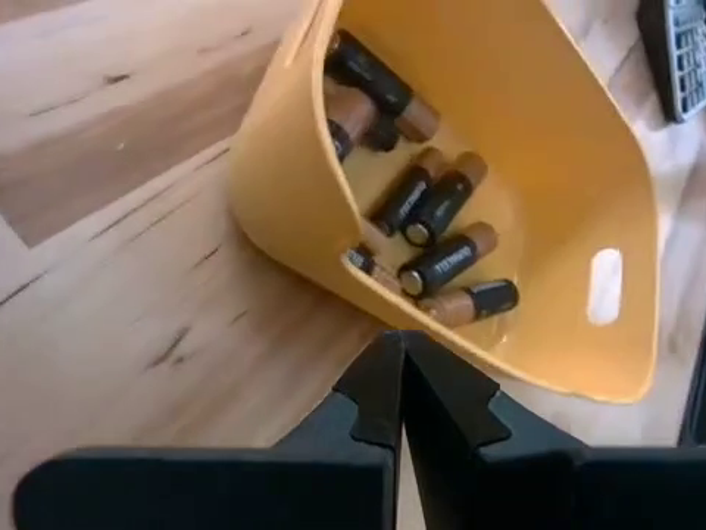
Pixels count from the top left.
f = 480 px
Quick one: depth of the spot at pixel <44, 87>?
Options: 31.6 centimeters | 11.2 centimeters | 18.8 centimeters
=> 11.2 centimeters
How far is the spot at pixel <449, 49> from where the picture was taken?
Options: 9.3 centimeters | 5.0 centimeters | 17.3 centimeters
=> 17.3 centimeters
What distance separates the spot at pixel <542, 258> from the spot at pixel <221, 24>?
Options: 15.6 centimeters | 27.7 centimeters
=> 15.6 centimeters
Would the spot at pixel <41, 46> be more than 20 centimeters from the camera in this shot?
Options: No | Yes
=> No
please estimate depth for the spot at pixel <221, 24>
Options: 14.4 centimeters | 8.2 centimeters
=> 14.4 centimeters
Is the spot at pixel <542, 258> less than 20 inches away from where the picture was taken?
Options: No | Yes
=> Yes
